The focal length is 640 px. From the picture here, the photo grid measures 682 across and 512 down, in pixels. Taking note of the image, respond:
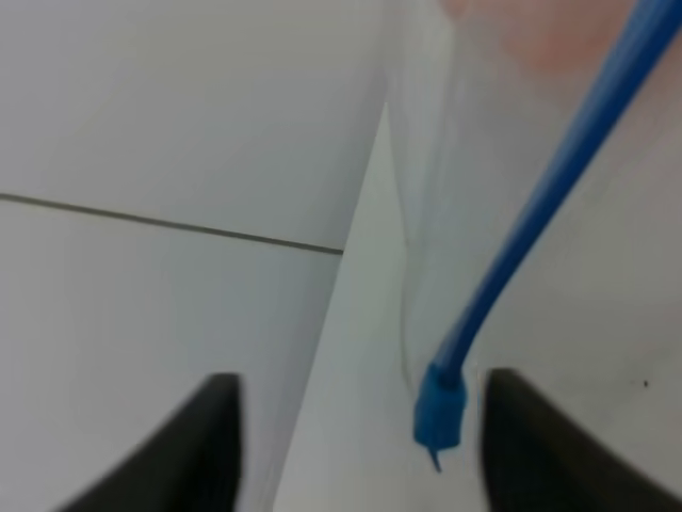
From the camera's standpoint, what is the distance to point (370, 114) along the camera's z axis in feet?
0.993

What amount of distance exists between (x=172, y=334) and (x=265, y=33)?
0.159m

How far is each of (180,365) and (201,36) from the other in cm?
17.0

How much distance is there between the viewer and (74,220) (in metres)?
0.307

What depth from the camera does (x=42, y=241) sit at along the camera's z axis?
0.312 m

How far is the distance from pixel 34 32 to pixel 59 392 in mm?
184

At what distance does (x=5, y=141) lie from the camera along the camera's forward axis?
28.9cm

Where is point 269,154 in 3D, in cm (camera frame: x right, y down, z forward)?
(-3.6, -5.0, 30.3)

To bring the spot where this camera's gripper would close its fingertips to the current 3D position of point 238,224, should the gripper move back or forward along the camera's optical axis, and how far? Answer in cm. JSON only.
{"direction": "forward", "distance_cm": 19.1}

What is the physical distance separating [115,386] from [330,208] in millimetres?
154

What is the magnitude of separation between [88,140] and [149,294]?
82mm

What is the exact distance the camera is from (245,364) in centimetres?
35.6

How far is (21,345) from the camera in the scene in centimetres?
33.5

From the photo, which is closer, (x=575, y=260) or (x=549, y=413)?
(x=549, y=413)

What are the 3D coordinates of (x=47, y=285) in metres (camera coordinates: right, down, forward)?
(-0.148, 0.012, 0.322)

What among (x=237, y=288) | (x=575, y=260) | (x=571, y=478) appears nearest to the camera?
(x=571, y=478)

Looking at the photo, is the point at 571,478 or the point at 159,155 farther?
the point at 159,155

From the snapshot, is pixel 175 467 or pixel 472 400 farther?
pixel 472 400

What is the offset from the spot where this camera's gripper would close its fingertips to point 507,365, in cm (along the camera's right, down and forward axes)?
(6.0, 1.1, 13.0)

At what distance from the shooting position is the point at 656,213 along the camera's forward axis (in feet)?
0.663

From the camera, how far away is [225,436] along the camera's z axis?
0.105 m

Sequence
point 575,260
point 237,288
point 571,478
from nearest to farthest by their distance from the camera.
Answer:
point 571,478 < point 575,260 < point 237,288

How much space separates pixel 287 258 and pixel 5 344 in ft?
0.493

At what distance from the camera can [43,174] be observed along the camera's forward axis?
295 millimetres

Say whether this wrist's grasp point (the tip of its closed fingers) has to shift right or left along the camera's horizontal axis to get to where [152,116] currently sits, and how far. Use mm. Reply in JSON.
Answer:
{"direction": "left", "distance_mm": 90}

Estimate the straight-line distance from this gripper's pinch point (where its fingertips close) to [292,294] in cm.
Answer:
21.8

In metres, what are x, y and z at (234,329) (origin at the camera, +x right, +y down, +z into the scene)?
(-0.060, 0.037, 0.344)
